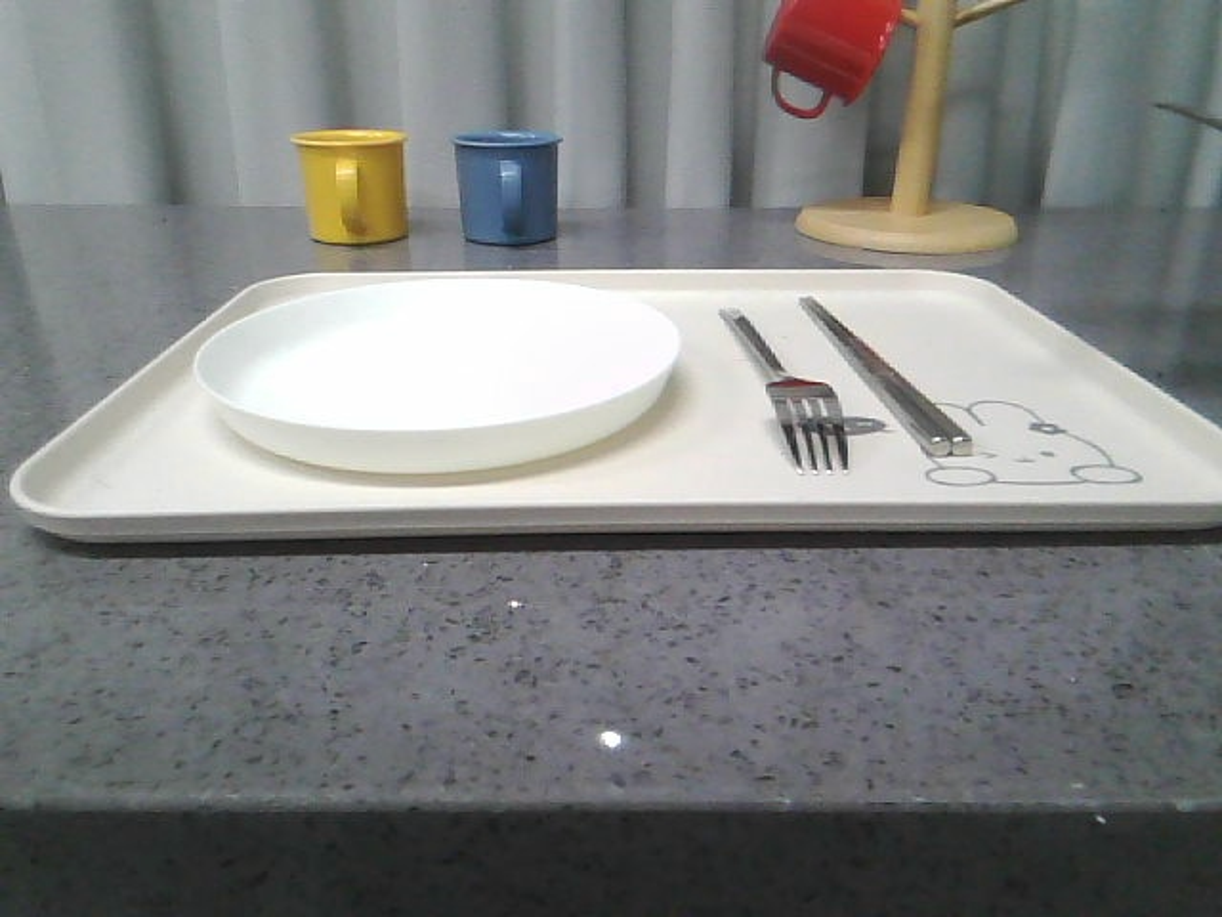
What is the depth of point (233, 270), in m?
0.864
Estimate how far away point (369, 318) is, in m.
0.436
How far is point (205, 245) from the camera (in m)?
0.859
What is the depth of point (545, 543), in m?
0.271
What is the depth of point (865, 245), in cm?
62.2
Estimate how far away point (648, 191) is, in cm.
82.3
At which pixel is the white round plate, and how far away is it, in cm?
(273, 375), 38.7 cm
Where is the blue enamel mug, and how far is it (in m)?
(506, 176), 0.603 m
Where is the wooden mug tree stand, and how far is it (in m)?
(904, 222), 0.662 m
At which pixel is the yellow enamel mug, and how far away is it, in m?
(354, 184), 0.604 m
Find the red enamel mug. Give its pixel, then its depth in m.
(818, 52), 0.608 m
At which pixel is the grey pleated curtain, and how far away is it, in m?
(104, 102), 0.742 m
